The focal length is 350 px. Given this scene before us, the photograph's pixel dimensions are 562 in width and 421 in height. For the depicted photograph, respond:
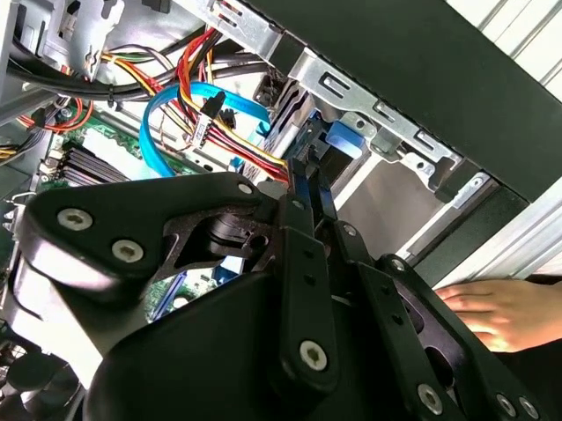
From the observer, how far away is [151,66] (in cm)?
27.8

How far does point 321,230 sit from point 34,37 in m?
0.227

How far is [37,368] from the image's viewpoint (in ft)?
1.072

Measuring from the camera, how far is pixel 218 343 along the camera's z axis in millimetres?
67

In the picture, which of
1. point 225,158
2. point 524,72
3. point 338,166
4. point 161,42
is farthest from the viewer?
point 225,158

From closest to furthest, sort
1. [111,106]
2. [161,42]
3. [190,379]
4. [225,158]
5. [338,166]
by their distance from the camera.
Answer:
[190,379]
[338,166]
[111,106]
[161,42]
[225,158]

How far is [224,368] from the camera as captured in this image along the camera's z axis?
6.3 cm

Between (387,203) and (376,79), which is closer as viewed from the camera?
(376,79)

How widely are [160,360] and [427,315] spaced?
3.17 inches

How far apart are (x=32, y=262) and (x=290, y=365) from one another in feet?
0.174

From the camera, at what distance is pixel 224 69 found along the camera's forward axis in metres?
0.217

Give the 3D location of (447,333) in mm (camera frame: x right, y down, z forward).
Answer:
(47, 35, 99)

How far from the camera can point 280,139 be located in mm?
174

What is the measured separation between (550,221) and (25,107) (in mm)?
487

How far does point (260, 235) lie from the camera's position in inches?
4.50

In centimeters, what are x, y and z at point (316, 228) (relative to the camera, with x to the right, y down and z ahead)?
(1.3, 0.7, 13.1)

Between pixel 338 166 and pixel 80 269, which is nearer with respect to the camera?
pixel 80 269

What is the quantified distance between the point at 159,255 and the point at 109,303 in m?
0.013

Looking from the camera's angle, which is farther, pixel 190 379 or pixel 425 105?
pixel 425 105

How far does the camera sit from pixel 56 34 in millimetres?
219

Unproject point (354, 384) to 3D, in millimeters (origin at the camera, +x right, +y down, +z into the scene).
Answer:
(15, 36, 72)

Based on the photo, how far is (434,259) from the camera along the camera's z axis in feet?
0.561

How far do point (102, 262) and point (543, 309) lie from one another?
18.21 inches
